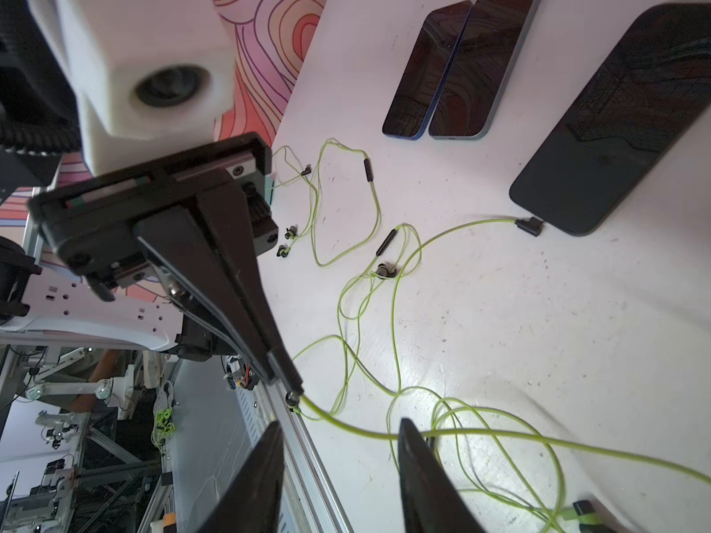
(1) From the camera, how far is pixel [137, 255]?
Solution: From the lens, pixel [137, 255] is about 142 mm away.
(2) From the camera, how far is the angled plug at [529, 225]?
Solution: From the lens, the angled plug at [529, 225] is about 256 mm away.
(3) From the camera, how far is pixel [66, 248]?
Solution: From the lens, pixel [66, 248] is about 106 mm away.
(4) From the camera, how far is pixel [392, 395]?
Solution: From the lens, pixel [392, 395] is about 324 mm away.
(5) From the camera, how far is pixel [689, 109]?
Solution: From the lens, pixel [689, 109] is about 202 mm away.
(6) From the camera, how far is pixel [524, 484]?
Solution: From the lens, pixel [524, 484] is about 226 mm away.
